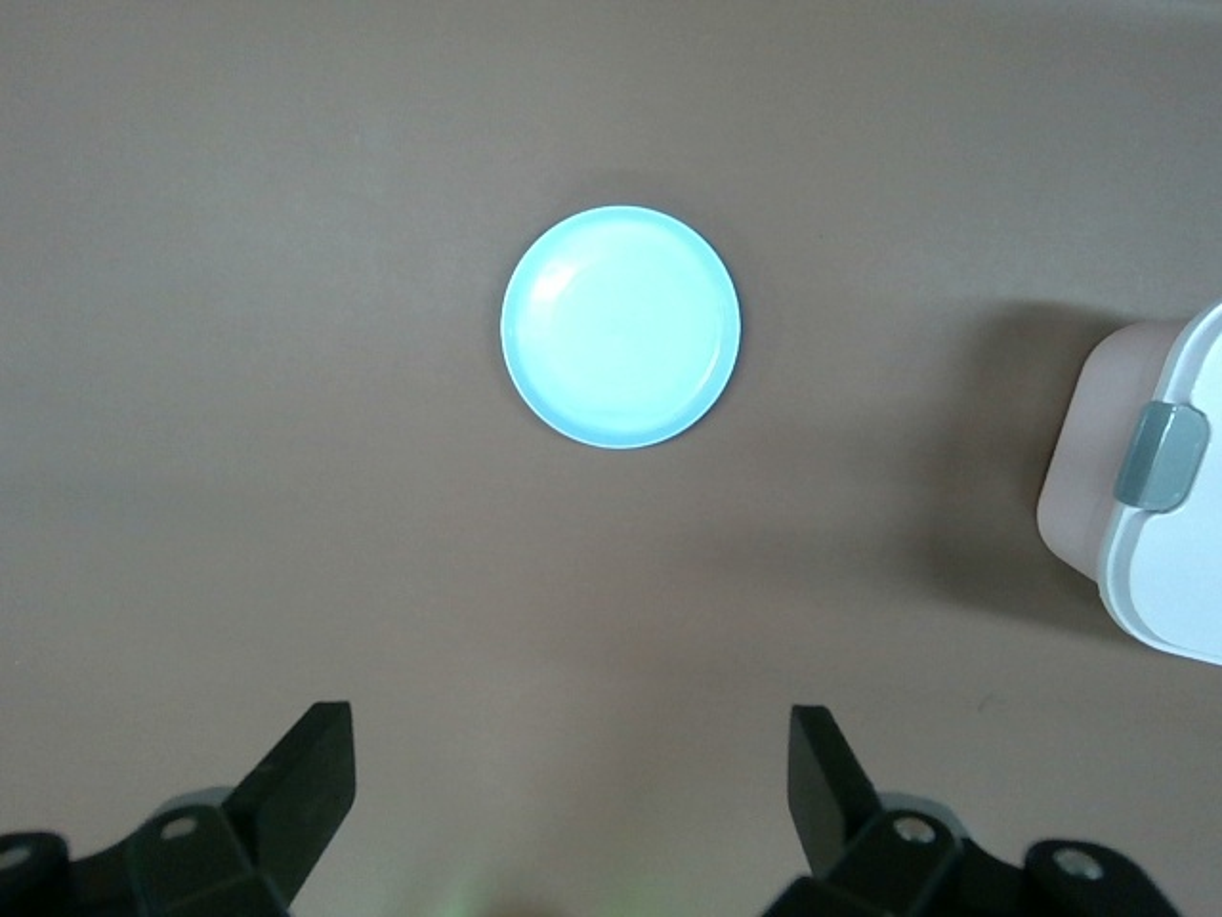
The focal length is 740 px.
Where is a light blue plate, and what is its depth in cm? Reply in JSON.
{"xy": [621, 329], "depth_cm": 58.3}
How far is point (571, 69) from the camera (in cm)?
55.7
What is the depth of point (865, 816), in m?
0.11
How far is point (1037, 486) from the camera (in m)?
0.60
